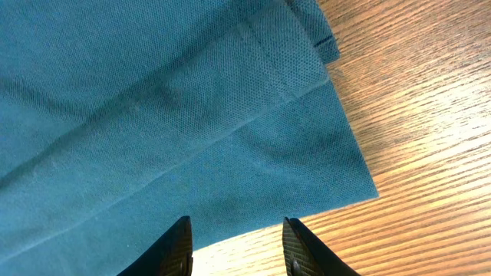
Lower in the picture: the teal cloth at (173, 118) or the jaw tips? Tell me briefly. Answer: In the picture, the jaw tips appear lower than the teal cloth at (173, 118).
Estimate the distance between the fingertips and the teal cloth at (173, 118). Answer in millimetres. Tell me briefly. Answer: Something like 78 millimetres.
